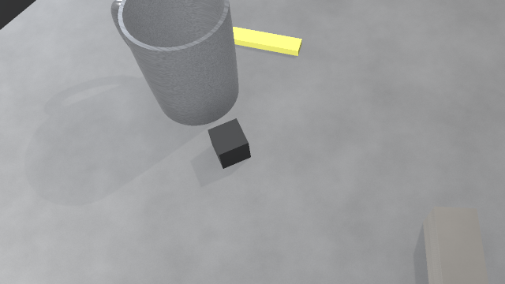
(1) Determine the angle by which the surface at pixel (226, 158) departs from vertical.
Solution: About 0°.
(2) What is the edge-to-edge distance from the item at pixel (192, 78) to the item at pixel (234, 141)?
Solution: About 2.2 cm.
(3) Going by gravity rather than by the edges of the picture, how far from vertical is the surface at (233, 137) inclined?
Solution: About 90°.
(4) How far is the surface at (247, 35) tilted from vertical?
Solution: About 90°.
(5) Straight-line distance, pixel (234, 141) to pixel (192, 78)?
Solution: About 6.8 cm.
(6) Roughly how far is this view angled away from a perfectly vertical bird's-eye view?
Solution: About 29°.
